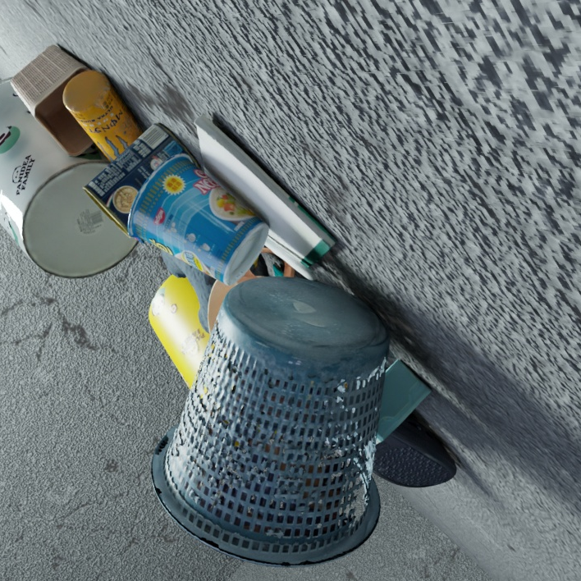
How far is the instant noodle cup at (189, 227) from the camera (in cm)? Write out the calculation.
Edge pixels: (144, 183), (246, 272)
Real size: about 13.1 cm
Apparent size = sqrt((246 - 144)^2 + (272 - 183)^2) = 135 px
Focal length: about 750 px
Distance from the camera = focal length * real size / apparent size = 750 * 13.1 / 135 = 72.8 cm
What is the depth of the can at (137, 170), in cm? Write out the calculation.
Edge pixels: (176, 136), (102, 210)
Real size: about 11.6 cm
Apparent size = sqrt((176 - 102)^2 + (210 - 136)^2) = 105 px
Distance from the camera = focal length * real size / apparent size = 750 * 11.6 / 105 = 82.9 cm
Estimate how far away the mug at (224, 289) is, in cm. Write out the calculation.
Edge pixels: (208, 326), (294, 269)
Real size: about 11.3 cm
Apparent size = sqrt((294 - 208)^2 + (326 - 269)^2) = 103 px
Distance from the camera = focal length * real size / apparent size = 750 * 11.3 / 103 = 82.3 cm
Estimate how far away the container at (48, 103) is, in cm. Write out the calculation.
Edge pixels: (25, 65), (93, 145)
Real size: about 13.3 cm
Apparent size = sqrt((93 - 25)^2 + (145 - 65)^2) = 105 px
Distance from the camera = focal length * real size / apparent size = 750 * 13.3 / 105 = 95.0 cm
